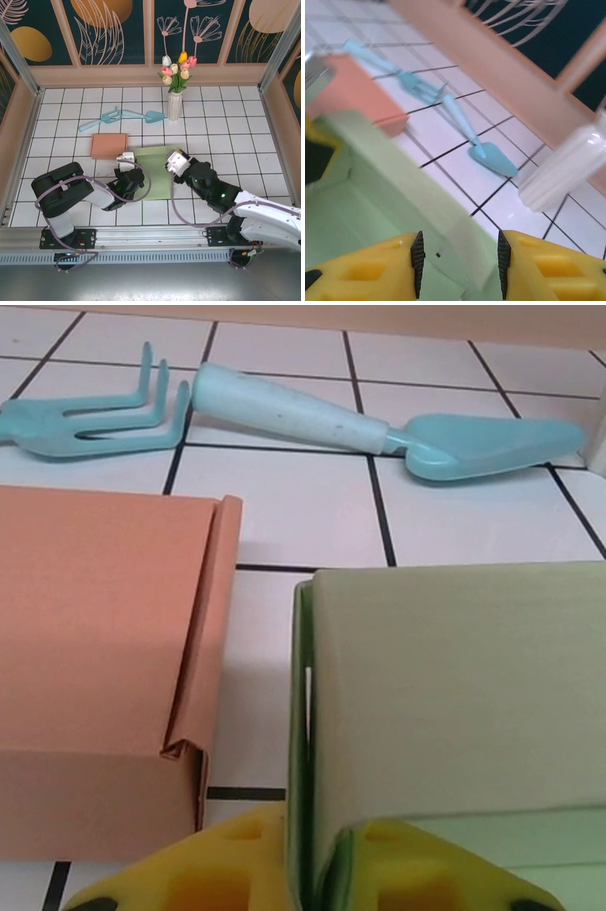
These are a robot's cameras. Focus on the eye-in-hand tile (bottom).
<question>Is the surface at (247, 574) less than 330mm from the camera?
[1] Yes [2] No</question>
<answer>1</answer>
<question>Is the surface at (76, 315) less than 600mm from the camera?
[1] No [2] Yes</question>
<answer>2</answer>
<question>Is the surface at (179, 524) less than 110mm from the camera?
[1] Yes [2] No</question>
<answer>2</answer>
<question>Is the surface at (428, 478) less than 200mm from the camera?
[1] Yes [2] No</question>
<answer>2</answer>
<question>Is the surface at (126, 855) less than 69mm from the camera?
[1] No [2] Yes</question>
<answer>1</answer>
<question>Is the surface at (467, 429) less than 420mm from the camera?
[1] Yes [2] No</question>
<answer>1</answer>
